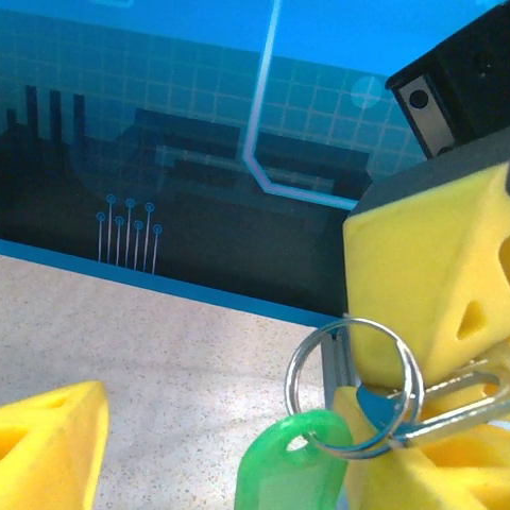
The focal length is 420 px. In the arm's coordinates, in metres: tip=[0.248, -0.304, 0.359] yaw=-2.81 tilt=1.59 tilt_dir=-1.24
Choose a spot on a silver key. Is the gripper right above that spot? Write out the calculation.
Silver key: pixel (473, 391)
Going straight down, the gripper lands: below the image
Error right in the image ≈ 0.036 m
Error up in the image ≈ -0.020 m (as if seen from straight overhead; perspective puts the point's pixel above the landing spot)
Image right, in the arm's axes = (cos(yaw), sin(yaw)) = (cos(-2.81), sin(-2.81)) = (-0.946, -0.326)
Image up, in the arm's axes = (-sin(yaw), cos(yaw)) = (0.326, -0.946)
Move = error right × image right + error up × image up = 0.036 × (-0.946, -0.326) + (-0.020) × (0.326, -0.946) = (-0.041, 0.007) m
Target = tip + move = (0.248, -0.304) + (-0.041, 0.007) = (0.207, -0.297) m
Length of the move = √((-0.041)² + 0.007²) = 0.042 m
Lined up (within 0.02 m)? 0.042 ≥ 0.02, so no
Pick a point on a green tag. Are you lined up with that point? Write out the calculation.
Green tag: pixel (289, 470)
Going straight down, the gripper lands: below the image
Error right in the image ≈ 0.013 m
Error up in the image ≈ -0.016 m (as if seen from straight overhead; perspective puts the point's pixel above the landing spot)
Image right, in the arm's axes = (cos(yaw), sin(yaw)) = (cos(-2.81), sin(-2.81)) = (-0.946, -0.326)
Image up, in the arm's axes = (-sin(yaw), cos(yaw)) = (0.326, -0.946)
Move = error right × image right + error up × image up = 0.013 × (-0.946, -0.326) + (-0.016) × (0.326, -0.946) = (-0.018, 0.011) m
Target = tip + move = (0.248, -0.304) + (-0.018, 0.011) = (0.230, -0.293) m
Length of the move = √((-0.018)² + 0.011²) = 0.021 m
Lined up (within 0.02 m)? 0.021 ≥ 0.02, so no
